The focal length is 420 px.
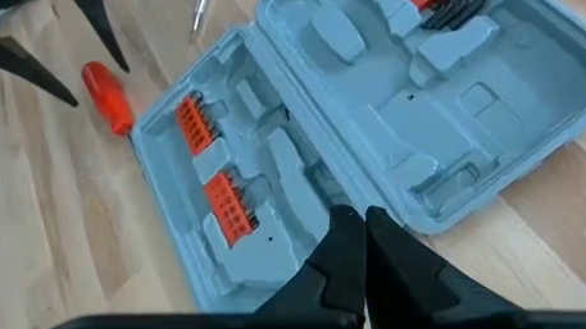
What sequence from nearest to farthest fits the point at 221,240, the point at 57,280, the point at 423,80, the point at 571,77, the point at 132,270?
1. the point at 571,77
2. the point at 423,80
3. the point at 221,240
4. the point at 132,270
5. the point at 57,280

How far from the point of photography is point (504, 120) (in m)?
0.202

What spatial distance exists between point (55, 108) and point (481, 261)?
420 mm

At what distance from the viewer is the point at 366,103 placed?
0.242 m

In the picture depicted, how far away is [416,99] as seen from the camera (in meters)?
0.227

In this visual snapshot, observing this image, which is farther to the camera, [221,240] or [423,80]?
[221,240]

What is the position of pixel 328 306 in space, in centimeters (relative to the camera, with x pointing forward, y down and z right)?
(5.9, 2.0, 0.5)

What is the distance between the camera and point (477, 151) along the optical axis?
204 millimetres

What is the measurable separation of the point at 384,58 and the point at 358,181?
7.9cm

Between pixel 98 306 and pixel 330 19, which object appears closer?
pixel 330 19

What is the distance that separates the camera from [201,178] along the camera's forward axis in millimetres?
283

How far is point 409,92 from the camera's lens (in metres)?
0.230

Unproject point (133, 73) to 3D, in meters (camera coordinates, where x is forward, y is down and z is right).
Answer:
(0.384, -0.082, -0.142)

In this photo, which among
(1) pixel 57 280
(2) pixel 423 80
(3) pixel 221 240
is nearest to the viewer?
(2) pixel 423 80

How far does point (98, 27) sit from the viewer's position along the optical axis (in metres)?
0.339

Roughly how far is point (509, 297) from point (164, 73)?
30.6 cm

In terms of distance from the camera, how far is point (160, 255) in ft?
1.010

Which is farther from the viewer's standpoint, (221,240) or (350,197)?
(221,240)

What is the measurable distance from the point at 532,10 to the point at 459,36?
37 mm

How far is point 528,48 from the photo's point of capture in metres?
0.202

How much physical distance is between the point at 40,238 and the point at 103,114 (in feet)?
0.419

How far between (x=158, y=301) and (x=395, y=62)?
22.7 centimetres

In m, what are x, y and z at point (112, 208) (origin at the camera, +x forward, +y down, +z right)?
(0.349, 0.035, -0.146)
